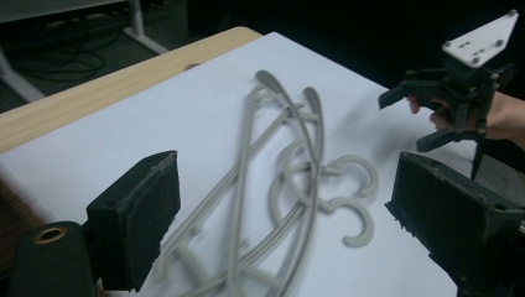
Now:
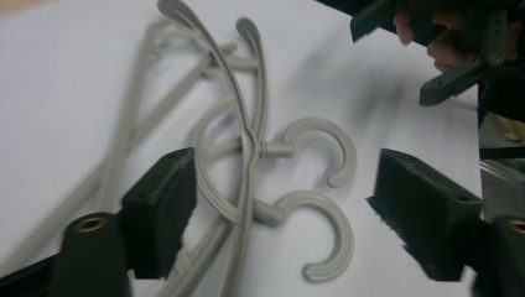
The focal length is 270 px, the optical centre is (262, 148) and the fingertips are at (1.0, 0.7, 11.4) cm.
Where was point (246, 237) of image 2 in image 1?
[313, 216]
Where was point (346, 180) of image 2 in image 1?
[372, 193]
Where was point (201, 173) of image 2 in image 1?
[288, 178]
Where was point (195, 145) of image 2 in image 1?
[283, 163]
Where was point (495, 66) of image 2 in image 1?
[459, 133]
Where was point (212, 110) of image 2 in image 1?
[292, 143]
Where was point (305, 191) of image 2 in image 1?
[346, 197]
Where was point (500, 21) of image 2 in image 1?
[464, 109]
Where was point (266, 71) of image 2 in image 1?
[323, 121]
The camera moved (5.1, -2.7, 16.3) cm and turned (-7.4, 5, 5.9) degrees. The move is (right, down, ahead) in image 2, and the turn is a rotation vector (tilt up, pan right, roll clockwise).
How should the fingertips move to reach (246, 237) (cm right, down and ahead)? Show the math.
Match in image 1: (313, 216)
Lens distortion: small
Without the rotation = (313, 216) rotated by (7.4, -5, -5.9) degrees = (293, 175)
Disparity in y = 175 - 237 = -62 px
Pixels from centre = 175 - 148 = 27 px
Depth = (focal length * move down - pixels from centre * move ahead) / disparity = (270 * (-2.7) - 27 * 16.3) / (-62) = (-729 - 440.1) / (-62) = -1169.1 / (-62) = 18.9 cm
Right of the camera = (x - centre x) * depth / focal length = (246 - 262) * 18.9 / 270 = -1.1 cm
Down from the camera = (y - centre y) * depth / focal length = (237 - 148) * 18.9 / 270 = 6.2 cm
From the fingertips = (right, down, depth) - fingertips = (-1.1, 6.2, 18.9) - (1.0, 0.7, 11.4) = (-2.1, 5.5, 7.5) cm
Would the fingertips close on that exact spot? no
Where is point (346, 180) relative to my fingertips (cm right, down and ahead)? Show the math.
Match in image 1: (372, 193)
Lens distortion: small
Without the rotation = (372, 193) rotated by (7.4, -5, -5.9) degrees = (347, 147)
Disparity in y = 147 - 180 = -33 px
Pixels from centre = 147 - 148 = -1 px
Depth = (focal length * move down - pixels from centre * move ahead) / disparity = (270 * (-2.7) - (-1) * 16.3) / (-33) = (-729 - (-16.3)) / (-33) = -712.7 / (-33) = 21.6 cm
Right of the camera = (x - centre x) * depth / focal length = (346 - 262) * 21.6 / 270 = 6.7 cm
Down from the camera = (y - centre y) * depth / focal length = (180 - 148) * 21.6 / 270 = 2.6 cm
From the fingertips = (right, down, depth) - fingertips = (6.7, 2.6, 21.6) - (1.0, 0.7, 11.4) = (5.7, 1.9, 10.2) cm
Would the fingertips close on that exact spot? no
